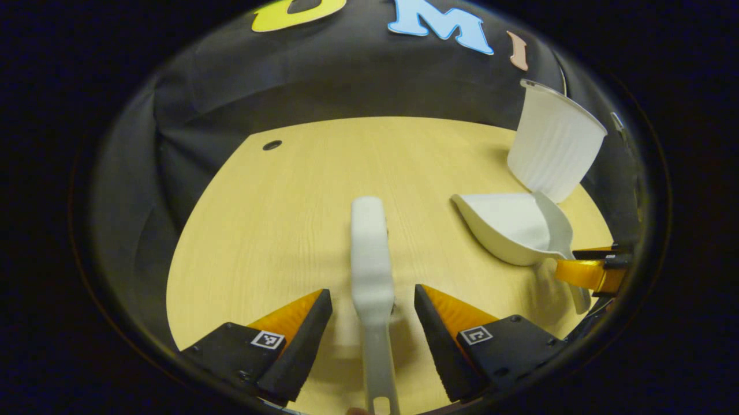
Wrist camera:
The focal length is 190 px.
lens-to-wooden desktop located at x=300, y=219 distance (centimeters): 24.3
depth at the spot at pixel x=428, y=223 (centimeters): 23.7
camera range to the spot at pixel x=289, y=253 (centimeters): 20.7
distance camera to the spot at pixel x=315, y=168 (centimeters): 32.5
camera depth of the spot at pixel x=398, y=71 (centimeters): 33.8
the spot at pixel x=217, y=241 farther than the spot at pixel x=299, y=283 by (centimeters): 3.4
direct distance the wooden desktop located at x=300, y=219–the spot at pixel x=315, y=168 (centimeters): 13.2
